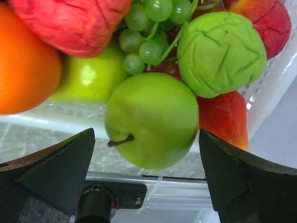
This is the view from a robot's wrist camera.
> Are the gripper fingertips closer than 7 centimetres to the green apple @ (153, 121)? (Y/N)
Y
